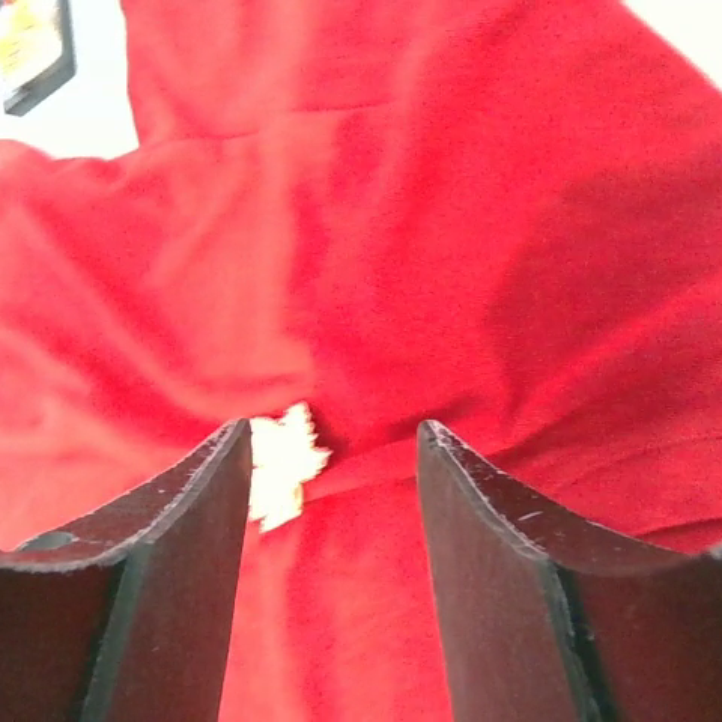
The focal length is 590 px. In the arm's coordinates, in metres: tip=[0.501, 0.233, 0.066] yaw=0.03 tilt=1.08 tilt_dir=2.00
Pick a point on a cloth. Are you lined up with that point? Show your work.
Cloth: at (492, 218)
Where the gripper would land if lowered straight down: (406, 425)
Gap right in the picture ≈ 0.030 m
Gap up in the picture ≈ 0.057 m
Picture right, in the arm's axes = (cos(yaw), sin(yaw)) = (cos(0.03), sin(0.03)) = (1.000, 0.030)
Picture up, in the arm's axes = (-sin(yaw), cos(yaw)) = (-0.030, 1.000)
Move = gap right × picture right + gap up × picture up = 0.030 × (1.000, 0.030) + 0.057 × (-0.030, 1.000) = (0.028, 0.058) m
New position = tip + move = (0.501, 0.233) + (0.028, 0.058) = (0.529, 0.291) m
Length of the move = √(0.028² + 0.058²) = 0.064 m
Lined up (within 0.02 m)? 0.064 ≥ 0.02, so no
